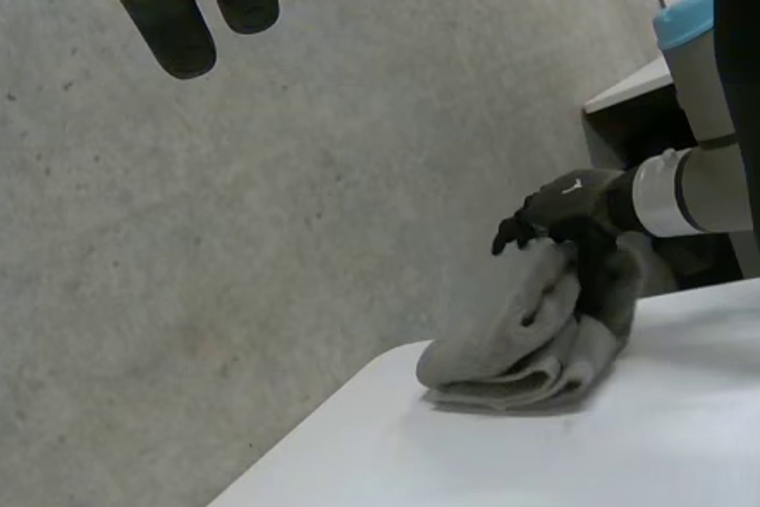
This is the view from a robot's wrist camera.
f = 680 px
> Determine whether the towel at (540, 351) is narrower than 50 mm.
no
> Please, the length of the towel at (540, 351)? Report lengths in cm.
It comes to about 21.0 cm.
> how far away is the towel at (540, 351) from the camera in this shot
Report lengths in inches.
It's roughly 22.4 in from the lens.
